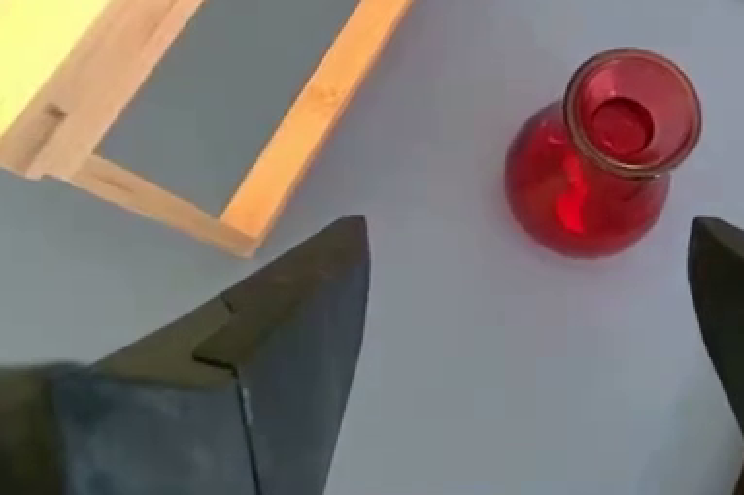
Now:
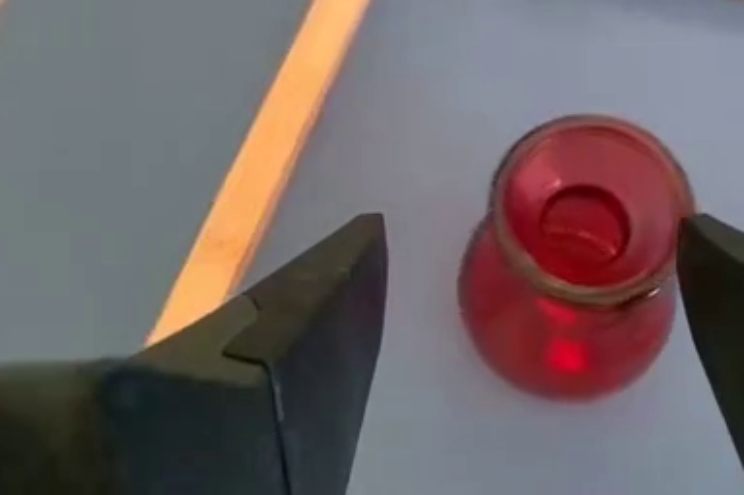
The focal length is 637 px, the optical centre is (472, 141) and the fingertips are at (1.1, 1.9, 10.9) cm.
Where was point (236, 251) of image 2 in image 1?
[334, 103]
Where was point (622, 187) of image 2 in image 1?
[655, 107]
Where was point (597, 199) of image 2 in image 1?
[634, 110]
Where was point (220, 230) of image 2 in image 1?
[322, 85]
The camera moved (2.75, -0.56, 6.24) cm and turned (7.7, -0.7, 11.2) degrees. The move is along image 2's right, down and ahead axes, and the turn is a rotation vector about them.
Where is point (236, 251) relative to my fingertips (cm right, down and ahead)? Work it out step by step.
Match in image 1: (334, 103)
Lens distortion: small
With the camera's turn undone = (334, 103) rotated by (-7.7, 0.7, -11.2) degrees = (345, 215)
Parallax in x = 345 - 236 = 109 px
Pixels from centre = 345 - 472 = -127 px
Depth = (focal length * move right - pixels from centre * move ahead) / parallax = (637 * 2.75 - (-127) * 6.24) / 109 = (1751.75 - (-792.48)) / 109 = 2544.23 / 109 = 23.3 cm
Right of the camera = (x - centre x) * depth / focal length = (236 - 472) * 23.3 / 637 = -8.6 cm
Down from the camera = (y - centre y) * depth / focal length = (251 - 141) * 23.3 / 637 = 4.0 cm
From the fingertips = (right, down, depth) - fingertips = (-8.6, 4.0, 23.3) - (1.1, 1.9, 10.9) = (-9.7, 2.1, 12.4) cm
Between the fingers? no
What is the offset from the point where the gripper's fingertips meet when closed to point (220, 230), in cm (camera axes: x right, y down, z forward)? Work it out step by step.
Match in image 1: (322, 85)
Lens distortion: small
With the camera's turn undone = (322, 85) rotated by (-7.7, 0.7, -11.2) degrees = (330, 200)
Parallax in x = 330 - 220 = 110 px
Pixels from centre = 330 - 472 = -142 px
Depth = (focal length * move right - pixels from centre * move ahead) / parallax = (637 * 2.75 - (-142) * 6.24) / 110 = (1751.75 - (-886.08)) / 110 = 2637.83 / 110 = 24.0 cm
Right of the camera = (x - centre x) * depth / focal length = (220 - 472) * 24.0 / 637 = -9.5 cm
Down from the camera = (y - centre y) * depth / focal length = (230 - 141) * 24.0 / 637 = 3.4 cm
From the fingertips = (right, down, depth) - fingertips = (-9.5, 3.4, 24.0) - (1.1, 1.9, 10.9) = (-10.6, 1.5, 13.1) cm
Between the fingers? no
